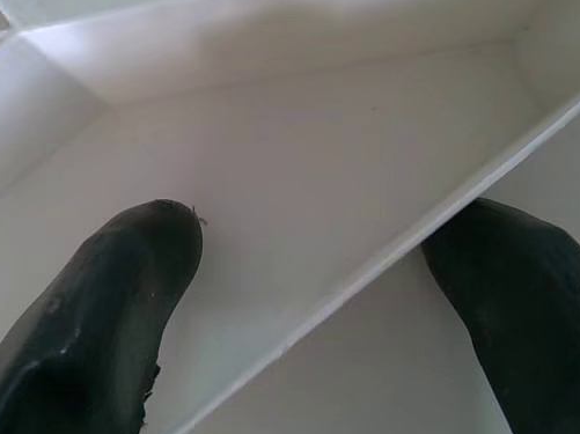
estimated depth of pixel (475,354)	0.082 metres.
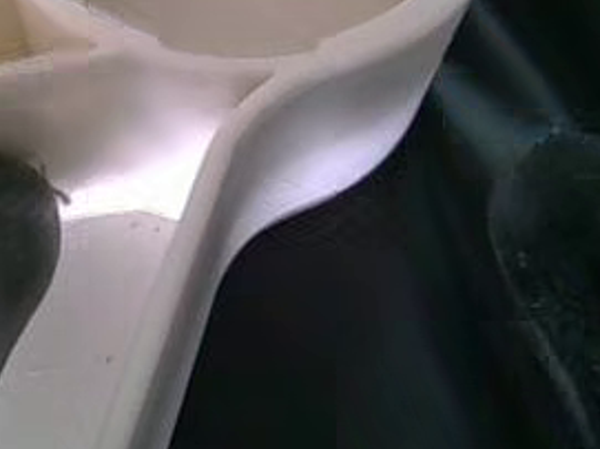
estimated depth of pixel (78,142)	0.093 metres.
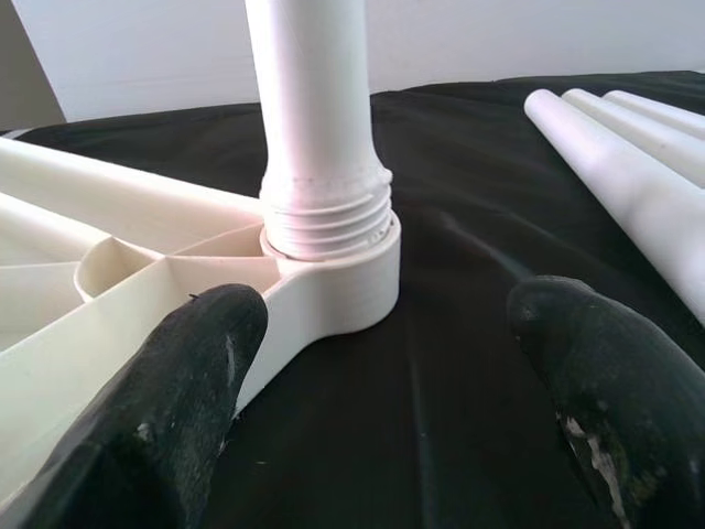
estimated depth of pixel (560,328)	0.080 metres.
